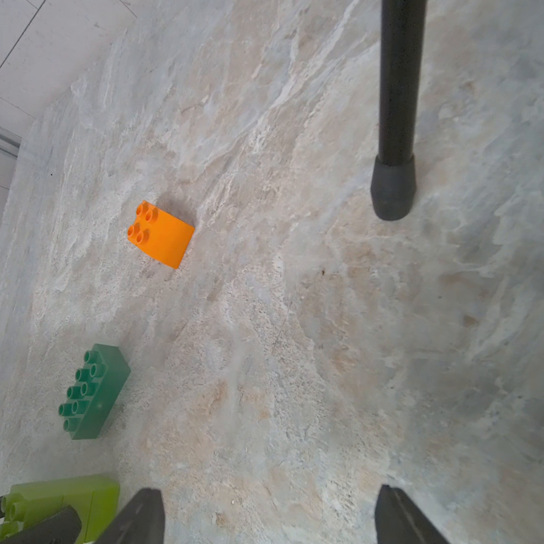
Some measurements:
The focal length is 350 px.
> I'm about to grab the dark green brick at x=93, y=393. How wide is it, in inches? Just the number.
1.4
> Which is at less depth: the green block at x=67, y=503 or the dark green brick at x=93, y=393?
green block
